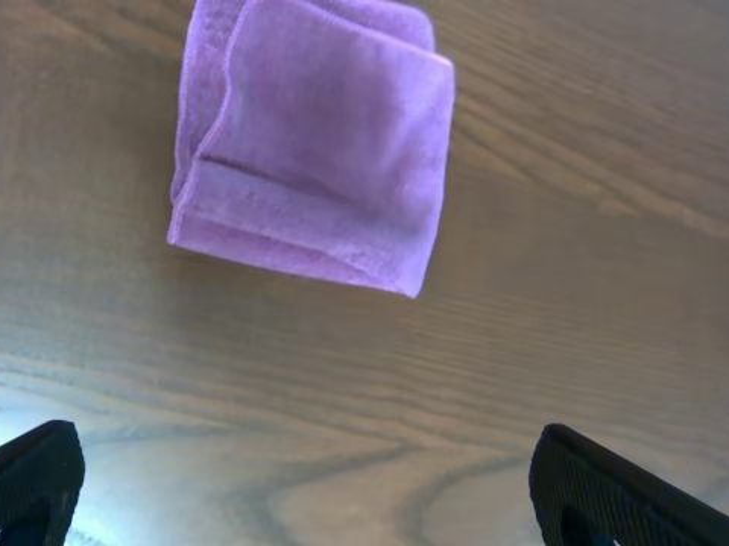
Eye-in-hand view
For the fingertips to be even with the cloth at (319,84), the arm must advance 0.211 metres.
The alignment correction needed for the cloth in the end effector's frame is 0.010 metres to the right and 0.048 metres up.
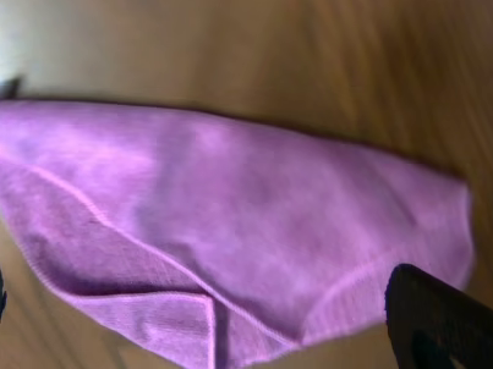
For the fingertips to be even with the cloth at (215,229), the arm must advance 0.154 metres.
